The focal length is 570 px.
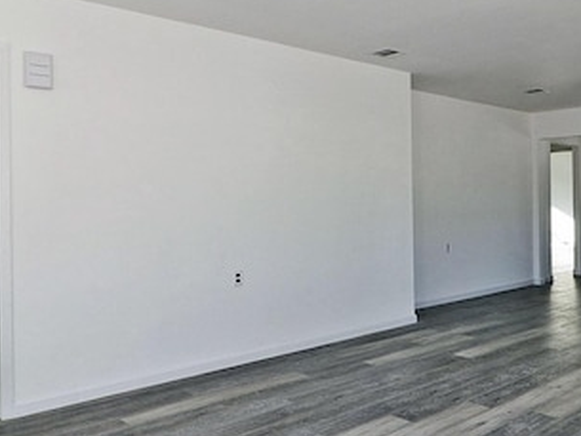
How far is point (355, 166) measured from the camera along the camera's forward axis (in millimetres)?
5342

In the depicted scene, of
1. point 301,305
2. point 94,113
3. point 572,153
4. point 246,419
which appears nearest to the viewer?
point 246,419

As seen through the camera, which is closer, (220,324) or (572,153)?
(220,324)

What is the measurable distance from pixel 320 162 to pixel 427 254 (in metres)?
2.26

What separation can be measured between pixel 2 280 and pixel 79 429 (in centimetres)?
101

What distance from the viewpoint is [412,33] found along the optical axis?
436cm

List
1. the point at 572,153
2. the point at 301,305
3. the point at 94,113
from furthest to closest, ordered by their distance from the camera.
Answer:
the point at 572,153 → the point at 301,305 → the point at 94,113

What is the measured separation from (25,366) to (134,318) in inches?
27.2

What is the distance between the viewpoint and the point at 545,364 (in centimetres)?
407

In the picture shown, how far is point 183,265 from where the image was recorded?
432 centimetres

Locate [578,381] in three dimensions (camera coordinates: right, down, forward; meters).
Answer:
(1.99, 1.14, 3.65)

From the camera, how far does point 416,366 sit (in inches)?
166

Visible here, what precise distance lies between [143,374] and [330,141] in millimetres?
2480

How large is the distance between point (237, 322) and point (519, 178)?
5108 mm

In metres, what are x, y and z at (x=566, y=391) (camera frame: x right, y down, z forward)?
(1.82, 1.15, 3.48)

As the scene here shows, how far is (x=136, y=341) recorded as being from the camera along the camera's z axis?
411cm

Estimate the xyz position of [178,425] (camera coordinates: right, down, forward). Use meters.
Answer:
(-0.63, 1.20, 3.36)

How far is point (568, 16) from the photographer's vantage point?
3822 millimetres

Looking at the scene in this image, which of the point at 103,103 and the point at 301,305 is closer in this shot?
the point at 103,103

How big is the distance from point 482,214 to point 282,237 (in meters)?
3.59

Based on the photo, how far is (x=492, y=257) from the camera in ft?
24.3

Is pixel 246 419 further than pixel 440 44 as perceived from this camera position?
No

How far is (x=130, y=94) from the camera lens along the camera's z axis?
4112mm
